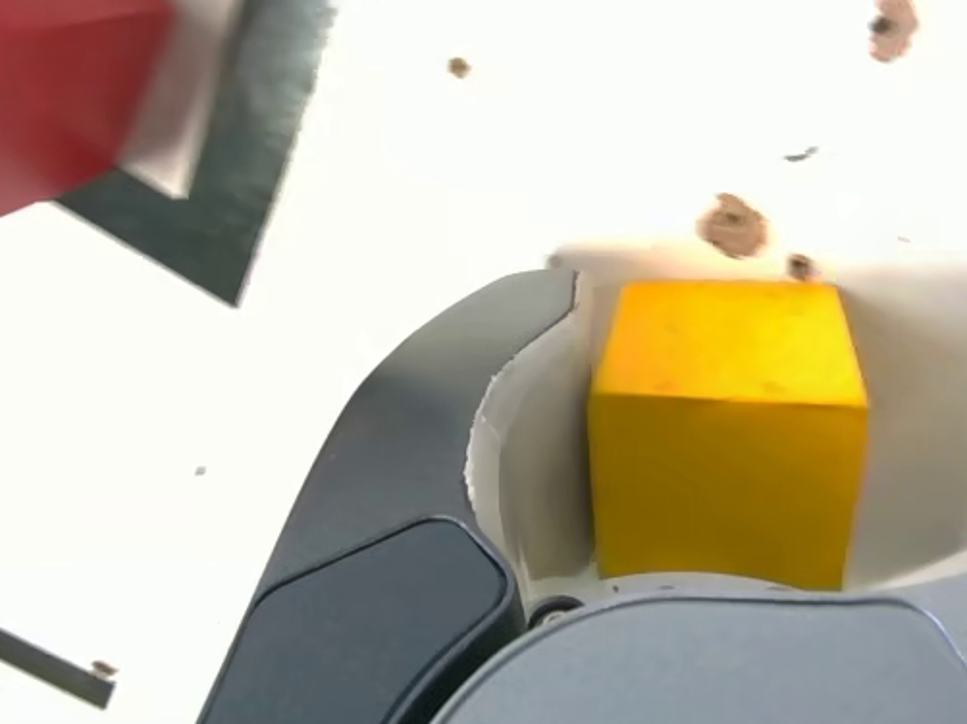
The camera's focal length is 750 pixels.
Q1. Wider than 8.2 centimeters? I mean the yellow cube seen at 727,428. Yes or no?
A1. no

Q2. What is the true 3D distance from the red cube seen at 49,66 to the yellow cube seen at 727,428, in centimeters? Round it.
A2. 12 centimeters

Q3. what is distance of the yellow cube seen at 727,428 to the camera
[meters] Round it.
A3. 0.11 meters

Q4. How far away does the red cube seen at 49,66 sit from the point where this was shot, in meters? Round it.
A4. 0.11 meters

